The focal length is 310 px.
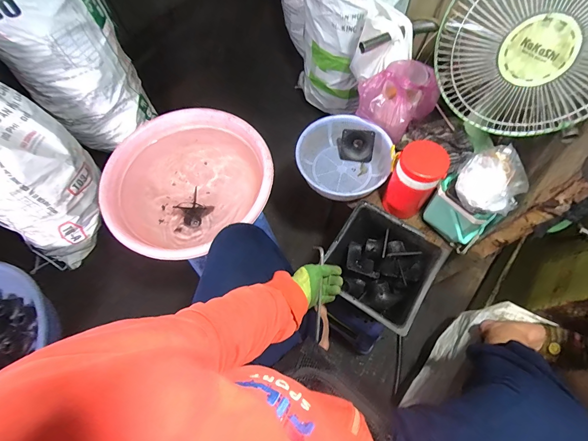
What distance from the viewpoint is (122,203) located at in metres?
0.825

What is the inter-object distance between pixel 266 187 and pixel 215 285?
282 mm

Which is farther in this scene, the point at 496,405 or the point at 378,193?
the point at 378,193

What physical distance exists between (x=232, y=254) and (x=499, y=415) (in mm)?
480

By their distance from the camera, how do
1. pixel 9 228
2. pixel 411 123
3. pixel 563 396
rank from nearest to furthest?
pixel 563 396 < pixel 411 123 < pixel 9 228

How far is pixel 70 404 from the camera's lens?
0.152 m

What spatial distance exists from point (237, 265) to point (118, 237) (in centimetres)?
32.4

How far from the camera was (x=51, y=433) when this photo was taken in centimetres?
14.0

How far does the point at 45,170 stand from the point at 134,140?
0.465 m

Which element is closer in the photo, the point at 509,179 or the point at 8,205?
the point at 509,179

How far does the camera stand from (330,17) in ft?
3.381

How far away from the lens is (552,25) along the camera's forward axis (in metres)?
0.517

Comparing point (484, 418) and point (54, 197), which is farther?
point (54, 197)

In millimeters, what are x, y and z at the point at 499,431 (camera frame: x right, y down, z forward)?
(266, 273, 401)

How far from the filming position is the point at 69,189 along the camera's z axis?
1166 millimetres

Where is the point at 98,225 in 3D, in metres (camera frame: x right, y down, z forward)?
(-0.840, 0.023, 1.332)

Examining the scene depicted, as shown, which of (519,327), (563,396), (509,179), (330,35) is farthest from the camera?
(330,35)

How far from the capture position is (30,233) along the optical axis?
120.6 centimetres

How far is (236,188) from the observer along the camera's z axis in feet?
2.910

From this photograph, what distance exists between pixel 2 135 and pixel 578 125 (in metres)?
1.652

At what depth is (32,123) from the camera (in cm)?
108.1

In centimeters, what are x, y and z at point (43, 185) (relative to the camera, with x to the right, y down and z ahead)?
(-87.9, -12.4, 109.0)

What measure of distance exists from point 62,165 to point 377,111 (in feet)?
3.540
